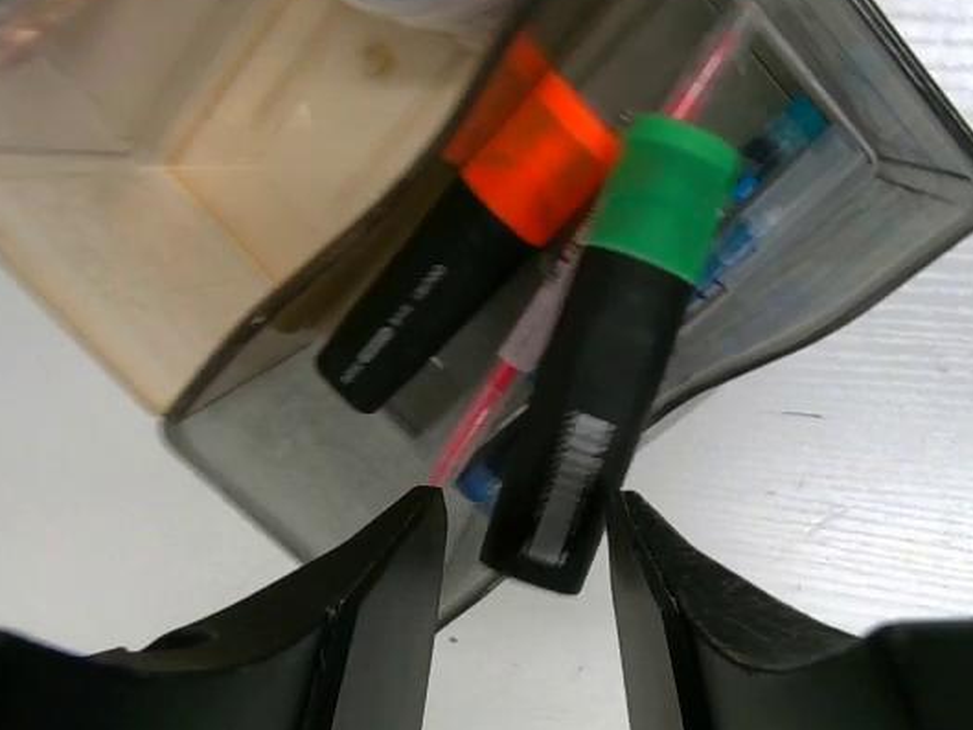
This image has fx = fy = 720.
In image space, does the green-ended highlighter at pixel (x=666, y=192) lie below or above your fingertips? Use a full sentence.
In the photo, the green-ended highlighter at pixel (x=666, y=192) is above the fingertips.
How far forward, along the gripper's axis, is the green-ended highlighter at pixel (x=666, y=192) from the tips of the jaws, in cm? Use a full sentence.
Looking down the gripper's axis, the fingertips are behind the green-ended highlighter at pixel (x=666, y=192) by 4.8 centimeters.
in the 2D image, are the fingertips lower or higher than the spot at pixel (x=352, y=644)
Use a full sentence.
The fingertips are higher in the 2D image.
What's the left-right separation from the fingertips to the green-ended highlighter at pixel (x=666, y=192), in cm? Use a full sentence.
The lateral offset of the green-ended highlighter at pixel (x=666, y=192) from the gripper fingertips is 3.0 centimeters right.
